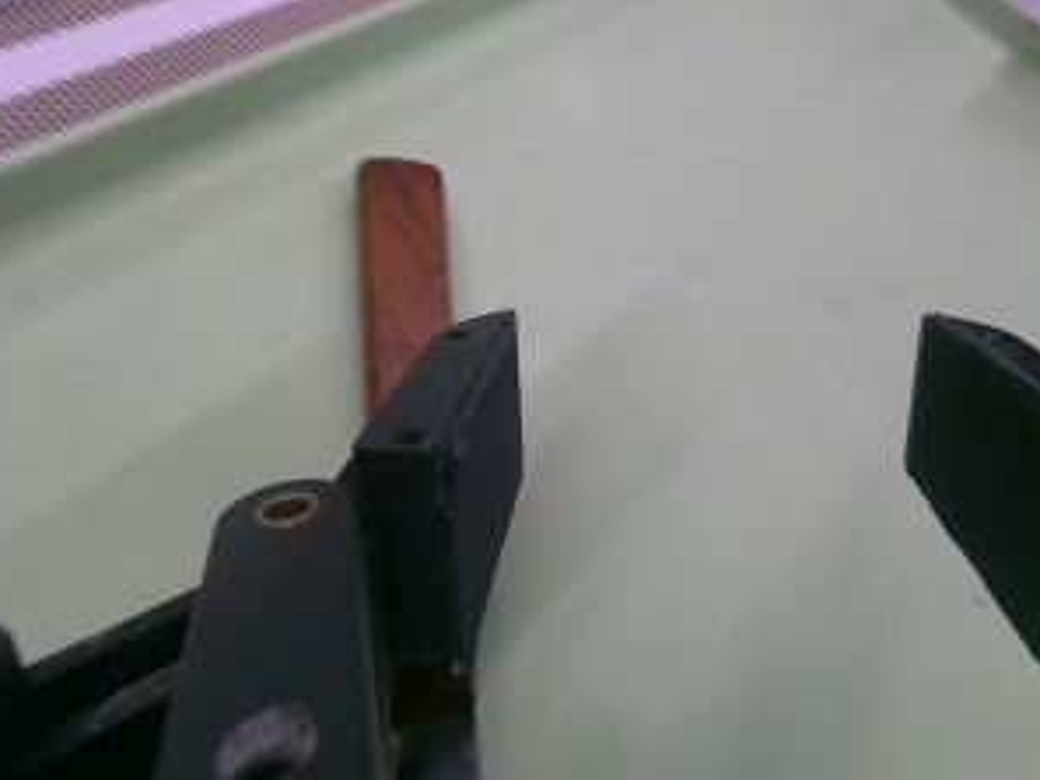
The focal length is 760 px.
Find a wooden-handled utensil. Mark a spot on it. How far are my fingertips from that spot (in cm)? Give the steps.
Where the fingertips would meet: at (709, 404), depth ~ 11.2 cm
Wooden-handled utensil: at (400, 271), depth ~ 13.6 cm
Ahead = object depth - fingertip depth = 13.6 - 11.2 = 2.4 cm
Right of the fingertips ~ -5.3 cm
Down from the fingertips ~ -2.2 cm
Straight-line distance = sqrt(ahead**2 + right**2 + down**2) = sqrt(2.4**2 + (-5.3)**2 + (-2.2)**2) = 6.2 cm
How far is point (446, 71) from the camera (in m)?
0.175
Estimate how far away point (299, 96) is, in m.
0.154
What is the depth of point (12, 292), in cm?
11.9
